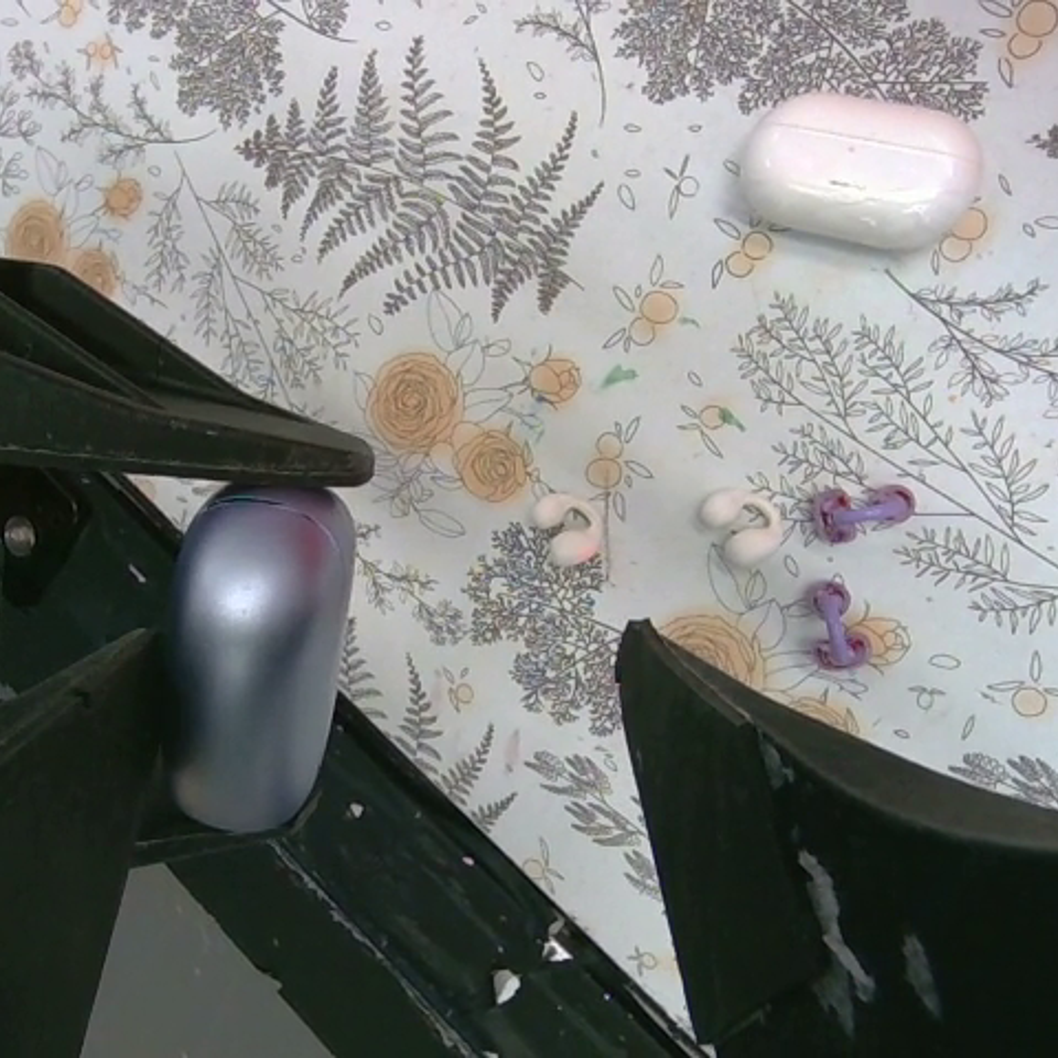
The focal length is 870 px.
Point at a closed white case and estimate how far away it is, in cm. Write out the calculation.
Position in the image: (860, 170)
Endpoints: (745, 147), (975, 193)
Size in pixels = √((975 - 745)² + (193 - 147)²) = 235 px
Physical size ≈ 6.6 cm
Distance from the camera = focal length × physical size / size in pixels = 870 × 6.6 / 235 = 24.4 cm
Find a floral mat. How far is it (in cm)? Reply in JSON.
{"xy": [424, 199], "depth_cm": 33.6}
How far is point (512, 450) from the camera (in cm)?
32.8
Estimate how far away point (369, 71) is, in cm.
34.1
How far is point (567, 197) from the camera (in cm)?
31.3
